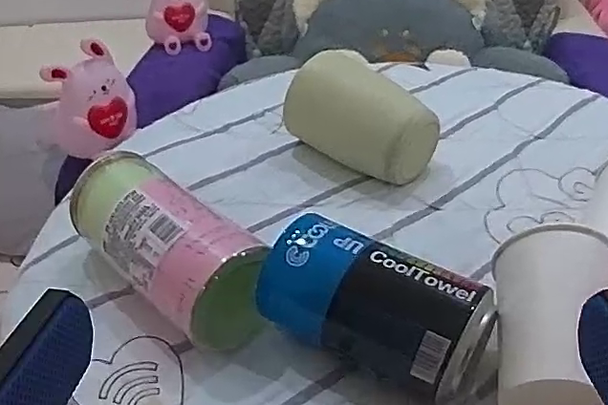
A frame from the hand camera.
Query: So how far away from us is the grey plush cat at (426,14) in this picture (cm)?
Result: That's 104.1 cm.
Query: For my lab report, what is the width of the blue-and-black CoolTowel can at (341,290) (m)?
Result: Approximately 0.058 m.
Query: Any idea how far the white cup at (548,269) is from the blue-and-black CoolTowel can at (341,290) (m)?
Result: Best guess: 0.103 m.
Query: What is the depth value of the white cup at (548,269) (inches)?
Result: It's roughly 10.8 in from the lens.
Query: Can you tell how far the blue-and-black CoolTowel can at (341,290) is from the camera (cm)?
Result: Roughly 27.4 cm.
